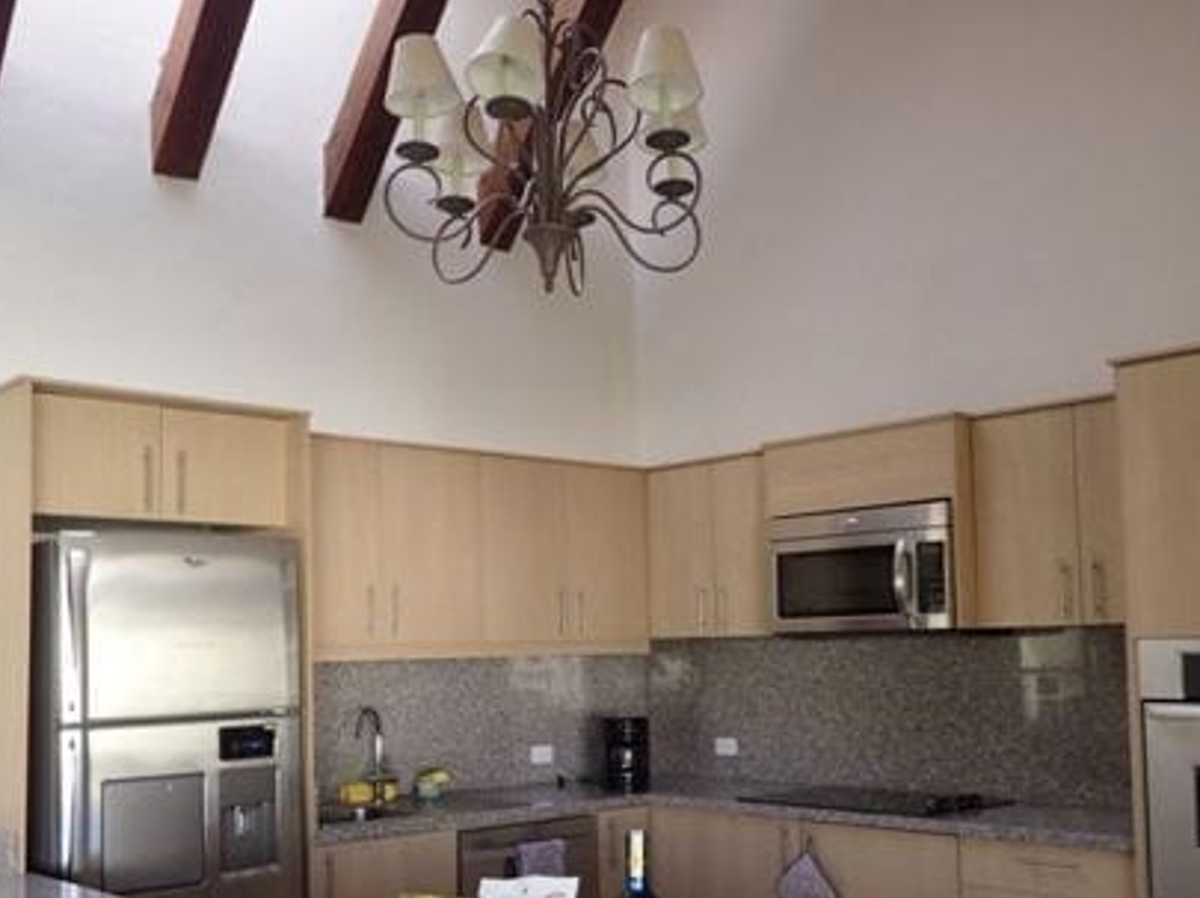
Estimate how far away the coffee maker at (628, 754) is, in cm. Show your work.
Edges: (625, 714), (626, 795)
Real size ≈ 30.6 cm
Apparent size = √((626 - 625)² + (795 - 714)²) = 81 px
Focal length ≈ 1280 px
Depth = focal length · real size / apparent size = 1280 · 30.6 / 81 = 483.6 cm
